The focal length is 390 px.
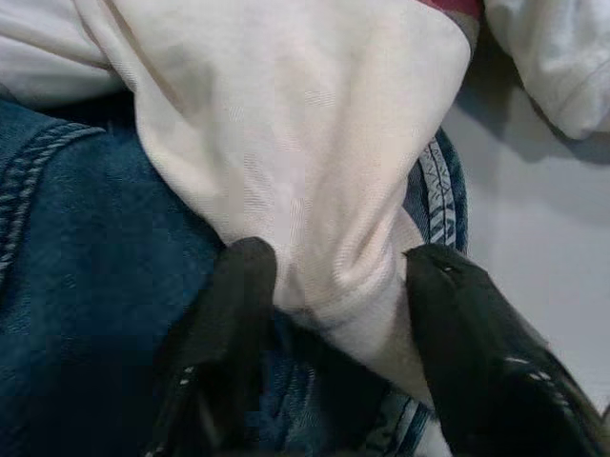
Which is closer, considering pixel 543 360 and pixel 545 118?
pixel 543 360

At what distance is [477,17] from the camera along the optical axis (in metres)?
0.145

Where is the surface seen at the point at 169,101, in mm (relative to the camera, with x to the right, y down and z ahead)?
(-46, -42, 128)

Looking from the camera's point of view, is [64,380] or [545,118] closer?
[64,380]

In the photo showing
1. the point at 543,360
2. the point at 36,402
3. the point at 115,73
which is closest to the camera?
the point at 543,360

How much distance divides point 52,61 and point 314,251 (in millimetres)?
115

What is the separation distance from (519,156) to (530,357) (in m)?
0.116

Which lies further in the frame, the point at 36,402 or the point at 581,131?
the point at 581,131

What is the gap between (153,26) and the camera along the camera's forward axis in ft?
0.409

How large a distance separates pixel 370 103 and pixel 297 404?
0.286 feet

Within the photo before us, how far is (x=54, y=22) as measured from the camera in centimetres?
13.1

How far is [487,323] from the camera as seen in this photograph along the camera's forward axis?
66 millimetres

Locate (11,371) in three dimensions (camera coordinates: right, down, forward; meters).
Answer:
(-0.076, 0.037, 0.099)

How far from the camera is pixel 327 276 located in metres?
0.095

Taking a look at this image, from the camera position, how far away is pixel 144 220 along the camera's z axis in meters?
0.124

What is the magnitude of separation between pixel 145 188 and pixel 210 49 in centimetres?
4.9

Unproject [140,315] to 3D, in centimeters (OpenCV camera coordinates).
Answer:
(-4.9, 2.6, 11.3)

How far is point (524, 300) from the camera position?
0.123m

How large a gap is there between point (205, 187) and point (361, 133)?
49mm

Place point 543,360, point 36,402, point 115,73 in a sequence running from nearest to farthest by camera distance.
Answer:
point 543,360 < point 36,402 < point 115,73

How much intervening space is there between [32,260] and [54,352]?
27 millimetres

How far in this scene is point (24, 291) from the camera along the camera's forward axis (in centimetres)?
10.5

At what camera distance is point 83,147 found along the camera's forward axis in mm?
123
